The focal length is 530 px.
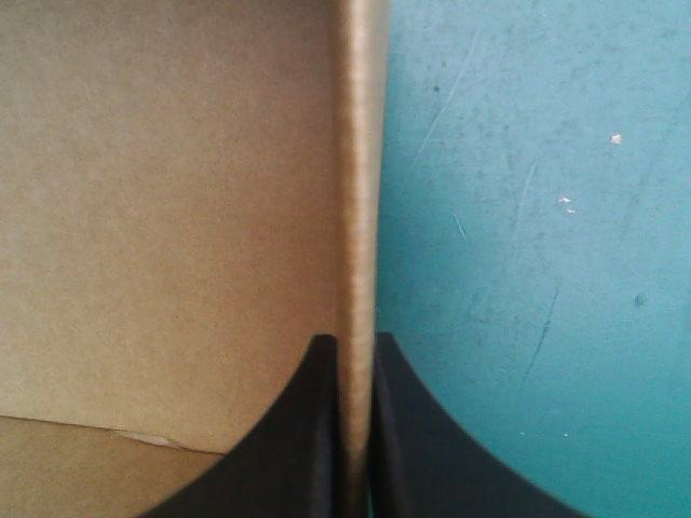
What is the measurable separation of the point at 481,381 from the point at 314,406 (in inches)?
5.97

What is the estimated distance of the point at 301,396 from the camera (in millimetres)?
91

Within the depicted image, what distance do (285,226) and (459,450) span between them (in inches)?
4.80

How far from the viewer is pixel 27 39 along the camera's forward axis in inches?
7.27

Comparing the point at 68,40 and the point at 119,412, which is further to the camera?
the point at 119,412

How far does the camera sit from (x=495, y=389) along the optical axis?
0.730 ft

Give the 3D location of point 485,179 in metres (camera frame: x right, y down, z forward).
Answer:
(0.056, -0.021, 0.212)

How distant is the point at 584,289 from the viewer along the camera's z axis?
0.214 meters

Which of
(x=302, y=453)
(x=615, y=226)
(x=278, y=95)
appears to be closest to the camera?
(x=302, y=453)

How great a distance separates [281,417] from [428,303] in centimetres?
14.2

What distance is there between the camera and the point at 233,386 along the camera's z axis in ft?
0.674

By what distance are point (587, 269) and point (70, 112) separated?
0.202 m

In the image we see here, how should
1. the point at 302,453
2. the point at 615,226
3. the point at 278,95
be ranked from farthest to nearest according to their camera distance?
the point at 615,226
the point at 278,95
the point at 302,453

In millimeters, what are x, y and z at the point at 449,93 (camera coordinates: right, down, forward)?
(41, -55, 209)

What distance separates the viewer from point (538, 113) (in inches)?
8.14

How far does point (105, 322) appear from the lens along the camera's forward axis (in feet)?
0.682

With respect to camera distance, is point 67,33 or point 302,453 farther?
point 67,33

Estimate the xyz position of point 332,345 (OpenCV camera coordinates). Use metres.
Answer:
(-0.002, 0.024, 0.112)

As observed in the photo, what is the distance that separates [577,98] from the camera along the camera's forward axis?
20.5 centimetres

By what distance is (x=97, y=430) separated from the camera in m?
0.223

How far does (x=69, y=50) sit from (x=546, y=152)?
6.95 inches

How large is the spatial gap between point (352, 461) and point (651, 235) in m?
0.166
